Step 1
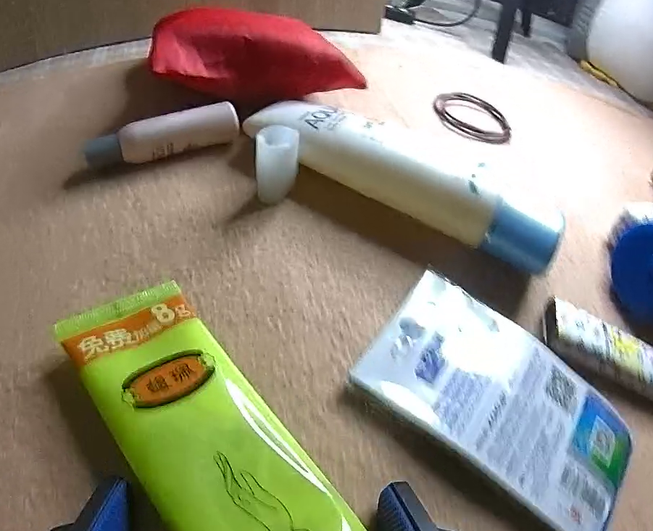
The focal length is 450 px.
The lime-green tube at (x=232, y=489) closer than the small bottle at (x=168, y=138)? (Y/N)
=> Y.
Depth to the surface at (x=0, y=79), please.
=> Around 26.8 centimetres.
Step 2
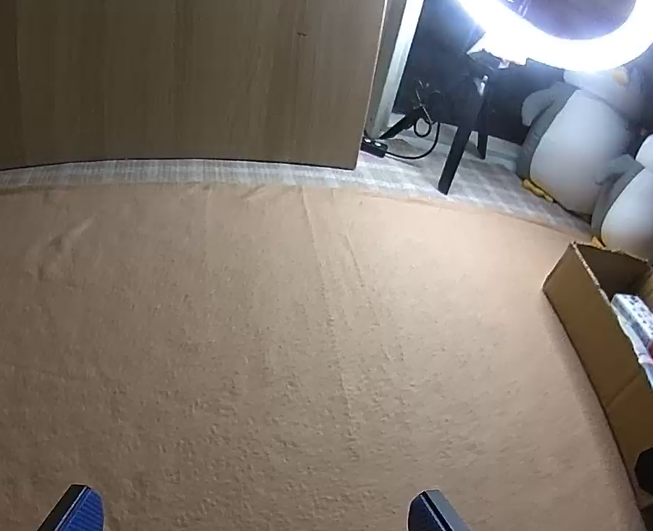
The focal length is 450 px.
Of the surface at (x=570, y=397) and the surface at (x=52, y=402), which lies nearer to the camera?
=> The surface at (x=52, y=402).
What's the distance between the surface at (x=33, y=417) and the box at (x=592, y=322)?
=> Around 46.0 centimetres.
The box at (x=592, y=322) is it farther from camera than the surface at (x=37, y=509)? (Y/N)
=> Y.
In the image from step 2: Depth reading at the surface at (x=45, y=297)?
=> Around 29.0 centimetres.
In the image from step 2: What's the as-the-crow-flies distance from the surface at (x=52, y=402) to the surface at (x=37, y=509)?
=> Around 7.2 centimetres.
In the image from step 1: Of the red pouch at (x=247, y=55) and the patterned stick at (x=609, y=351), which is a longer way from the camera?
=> The red pouch.
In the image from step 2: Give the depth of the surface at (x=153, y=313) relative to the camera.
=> Around 30.1 centimetres.
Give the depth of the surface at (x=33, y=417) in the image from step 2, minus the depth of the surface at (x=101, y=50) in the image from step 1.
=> -7.8 centimetres.
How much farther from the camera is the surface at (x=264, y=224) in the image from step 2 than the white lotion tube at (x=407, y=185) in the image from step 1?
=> 23.1 centimetres.
